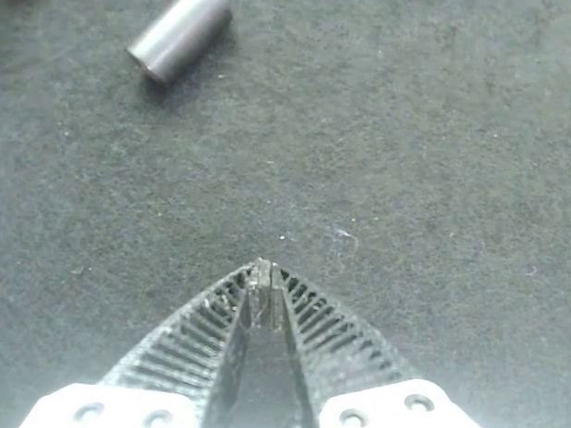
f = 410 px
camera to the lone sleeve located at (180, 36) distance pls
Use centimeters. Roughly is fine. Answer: 14 centimeters, roughly.
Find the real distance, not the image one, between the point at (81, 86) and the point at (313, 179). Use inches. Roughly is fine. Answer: Estimated: 4 inches.
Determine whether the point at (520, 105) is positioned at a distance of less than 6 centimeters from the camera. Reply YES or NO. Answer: NO
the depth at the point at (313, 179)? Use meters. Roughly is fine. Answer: About 0.14 meters.
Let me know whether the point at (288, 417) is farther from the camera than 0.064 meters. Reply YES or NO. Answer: YES
